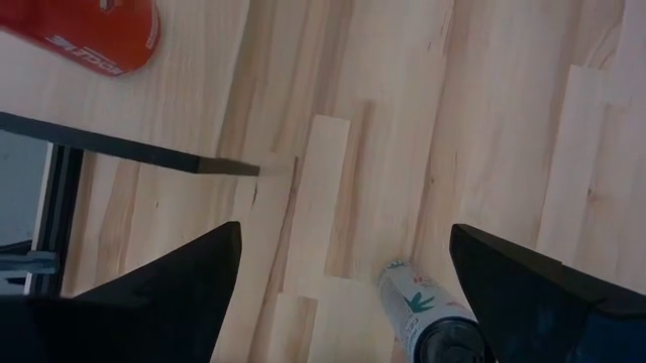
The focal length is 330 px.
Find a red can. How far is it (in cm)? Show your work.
Pixel: (102, 31)
Endpoints: (25, 38), (158, 38)
Span in pixels = 158 - 25 = 133 px
Actual span ≈ 7.1 cm
Depth = focal length × actual span / span in pixels = 330 × 7.1 / 133 = 17.6 cm
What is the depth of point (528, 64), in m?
0.362
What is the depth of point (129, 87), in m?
0.218
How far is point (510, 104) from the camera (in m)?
0.362
